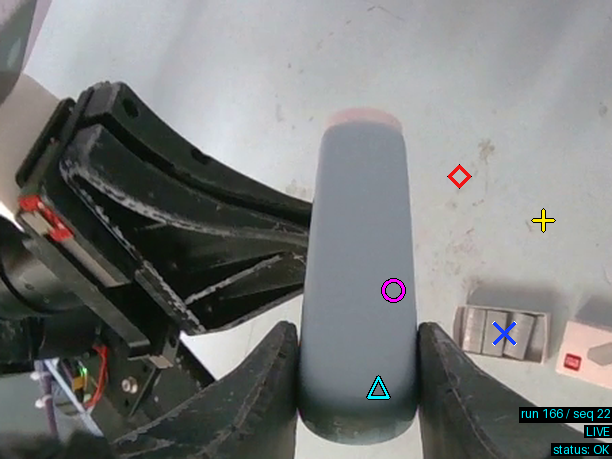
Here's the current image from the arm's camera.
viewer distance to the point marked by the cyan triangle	122 mm
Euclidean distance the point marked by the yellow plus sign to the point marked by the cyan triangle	253 mm
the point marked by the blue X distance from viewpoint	334 mm
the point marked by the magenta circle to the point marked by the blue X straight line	223 mm
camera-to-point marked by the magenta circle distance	138 mm
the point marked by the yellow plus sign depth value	338 mm
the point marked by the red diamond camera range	370 mm
